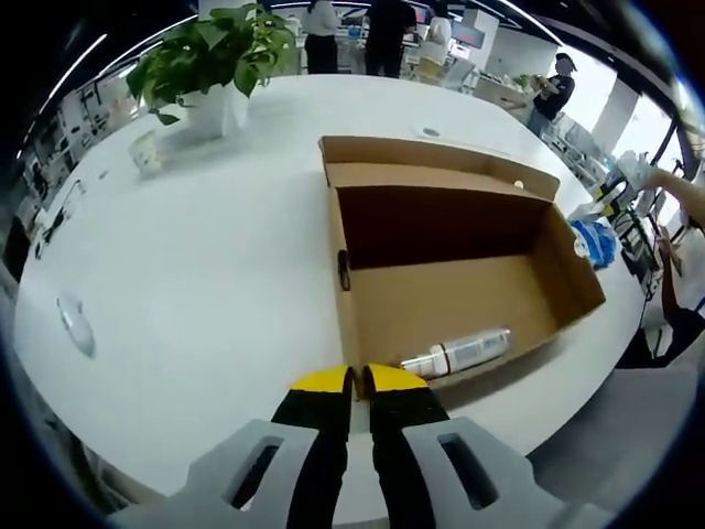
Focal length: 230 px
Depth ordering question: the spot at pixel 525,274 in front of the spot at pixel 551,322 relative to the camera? no
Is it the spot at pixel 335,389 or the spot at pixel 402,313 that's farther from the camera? the spot at pixel 402,313
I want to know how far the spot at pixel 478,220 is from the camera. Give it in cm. approx. 23.1 centimetres
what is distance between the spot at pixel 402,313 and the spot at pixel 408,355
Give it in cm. approx. 4.2 centimetres
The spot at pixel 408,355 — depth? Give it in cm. approx. 19.3 centimetres
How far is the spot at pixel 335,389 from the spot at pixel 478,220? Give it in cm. approx. 22.6 centimetres
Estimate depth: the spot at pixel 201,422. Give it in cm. approx. 13.7 centimetres
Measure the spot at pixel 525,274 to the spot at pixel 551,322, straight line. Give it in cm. approx. 7.7 centimetres
